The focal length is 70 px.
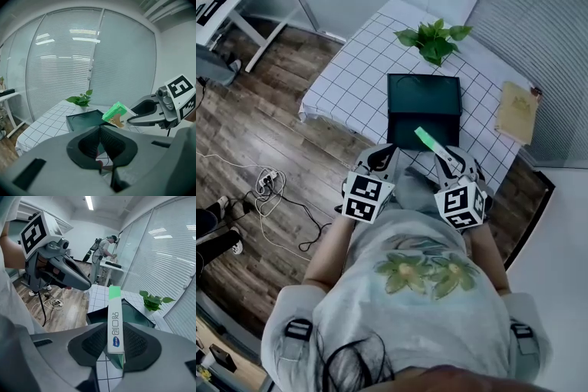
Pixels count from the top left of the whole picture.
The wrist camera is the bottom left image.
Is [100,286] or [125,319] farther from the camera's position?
[100,286]

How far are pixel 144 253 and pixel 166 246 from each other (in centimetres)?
45.6

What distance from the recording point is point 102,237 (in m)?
3.15

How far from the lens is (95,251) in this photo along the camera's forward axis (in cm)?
168.9

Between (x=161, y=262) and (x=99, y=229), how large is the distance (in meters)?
4.23

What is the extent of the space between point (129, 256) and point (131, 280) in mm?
759

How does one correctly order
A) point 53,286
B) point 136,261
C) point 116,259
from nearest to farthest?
1. point 136,261
2. point 53,286
3. point 116,259

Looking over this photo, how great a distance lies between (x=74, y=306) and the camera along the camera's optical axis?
4.577ft

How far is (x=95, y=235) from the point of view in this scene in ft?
10.18

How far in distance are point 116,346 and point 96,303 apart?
354 mm

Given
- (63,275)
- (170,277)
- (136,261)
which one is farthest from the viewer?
(136,261)

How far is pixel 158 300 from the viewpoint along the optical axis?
0.873 ft

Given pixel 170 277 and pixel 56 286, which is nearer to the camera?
pixel 170 277

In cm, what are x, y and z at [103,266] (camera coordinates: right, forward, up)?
(13.5, 166.4, 73.3)

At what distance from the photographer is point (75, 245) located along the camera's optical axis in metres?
3.40

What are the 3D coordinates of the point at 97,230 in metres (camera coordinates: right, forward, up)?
(-0.237, 2.962, 3.623)

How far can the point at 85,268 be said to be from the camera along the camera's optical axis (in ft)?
11.03

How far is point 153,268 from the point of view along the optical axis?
610 millimetres

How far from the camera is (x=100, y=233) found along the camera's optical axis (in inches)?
119.34

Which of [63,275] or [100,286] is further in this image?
[100,286]

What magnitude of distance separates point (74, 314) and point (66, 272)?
1.27m

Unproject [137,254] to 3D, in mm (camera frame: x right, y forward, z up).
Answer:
(750, 1018, 808)

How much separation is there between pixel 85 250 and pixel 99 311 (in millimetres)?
4221
